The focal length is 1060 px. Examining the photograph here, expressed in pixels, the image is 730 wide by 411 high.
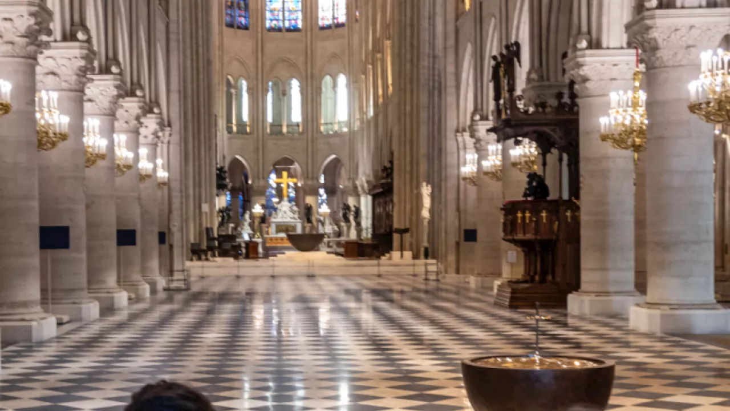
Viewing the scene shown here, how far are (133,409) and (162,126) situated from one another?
29005 millimetres

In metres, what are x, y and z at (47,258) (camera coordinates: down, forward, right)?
(0.95, 19.16, -5.72)

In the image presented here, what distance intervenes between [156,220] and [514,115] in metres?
12.1

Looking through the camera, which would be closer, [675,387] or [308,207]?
[675,387]

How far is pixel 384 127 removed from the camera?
2108 inches

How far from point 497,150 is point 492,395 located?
2127cm

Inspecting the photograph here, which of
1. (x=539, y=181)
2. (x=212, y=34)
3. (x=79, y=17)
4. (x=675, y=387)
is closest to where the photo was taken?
(x=675, y=387)

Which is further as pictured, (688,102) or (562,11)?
(562,11)

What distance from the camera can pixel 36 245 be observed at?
1598 cm

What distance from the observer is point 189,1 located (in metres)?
42.0

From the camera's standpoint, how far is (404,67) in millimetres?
45219

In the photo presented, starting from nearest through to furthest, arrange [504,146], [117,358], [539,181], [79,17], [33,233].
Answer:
[117,358] < [33,233] < [79,17] < [539,181] < [504,146]

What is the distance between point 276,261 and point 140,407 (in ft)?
132

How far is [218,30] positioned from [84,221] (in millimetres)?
50159

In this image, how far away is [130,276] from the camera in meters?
26.1

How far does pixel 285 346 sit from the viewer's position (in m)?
14.8

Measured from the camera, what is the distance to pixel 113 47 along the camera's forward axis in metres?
22.8

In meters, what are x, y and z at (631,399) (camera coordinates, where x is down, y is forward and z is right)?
(1.78, 9.76, 2.45)

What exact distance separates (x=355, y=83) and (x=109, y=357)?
183 feet

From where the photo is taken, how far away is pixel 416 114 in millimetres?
43062

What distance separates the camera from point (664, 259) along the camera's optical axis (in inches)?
637

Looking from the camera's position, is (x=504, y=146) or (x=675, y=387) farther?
(x=504, y=146)

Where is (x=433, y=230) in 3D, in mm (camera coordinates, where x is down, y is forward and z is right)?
(981, 41094, 2656)
